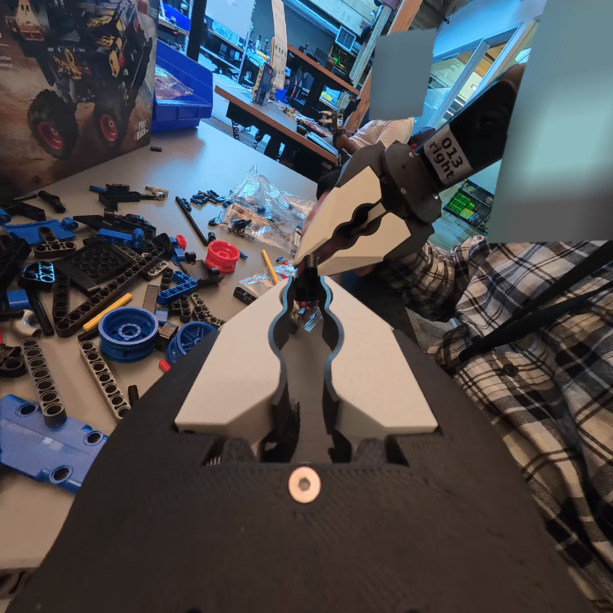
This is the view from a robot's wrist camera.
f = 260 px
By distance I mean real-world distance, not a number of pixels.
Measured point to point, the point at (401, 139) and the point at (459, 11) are 6.09m apart.
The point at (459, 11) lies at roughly 4.95m from the camera.
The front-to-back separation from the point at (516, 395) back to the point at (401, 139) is 1.47m.
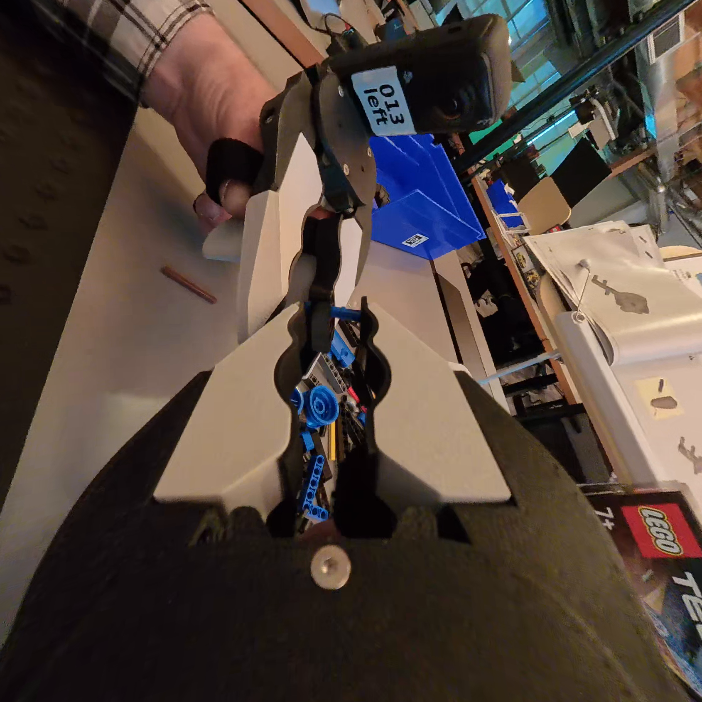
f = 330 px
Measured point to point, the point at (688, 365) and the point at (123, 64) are 0.54m apart.
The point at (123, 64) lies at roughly 0.18m from the camera.
